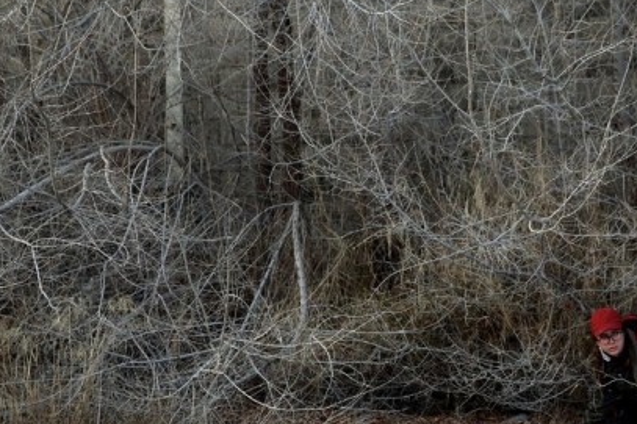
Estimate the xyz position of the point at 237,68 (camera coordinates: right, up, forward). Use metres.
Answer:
(-0.57, 1.01, 21.52)

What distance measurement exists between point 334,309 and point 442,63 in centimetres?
225

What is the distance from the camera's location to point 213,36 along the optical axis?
70.4 feet

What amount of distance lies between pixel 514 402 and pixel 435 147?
2486 millimetres

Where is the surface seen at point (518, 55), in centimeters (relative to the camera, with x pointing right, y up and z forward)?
(136, 106, 2064)

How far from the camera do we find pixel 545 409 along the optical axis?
1887 centimetres

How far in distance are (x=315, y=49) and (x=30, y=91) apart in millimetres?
1825

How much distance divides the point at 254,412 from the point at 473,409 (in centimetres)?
184

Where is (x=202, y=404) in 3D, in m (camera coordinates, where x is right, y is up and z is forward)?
(-0.64, -1.07, 16.99)

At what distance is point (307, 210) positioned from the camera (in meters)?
21.1

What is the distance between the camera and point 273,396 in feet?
60.7

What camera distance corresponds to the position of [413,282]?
19.2 meters

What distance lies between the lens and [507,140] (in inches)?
743

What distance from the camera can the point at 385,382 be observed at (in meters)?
18.9

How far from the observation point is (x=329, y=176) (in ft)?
63.8

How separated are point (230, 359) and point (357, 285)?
299cm

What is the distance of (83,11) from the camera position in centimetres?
2056

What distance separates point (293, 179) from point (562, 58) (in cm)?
207
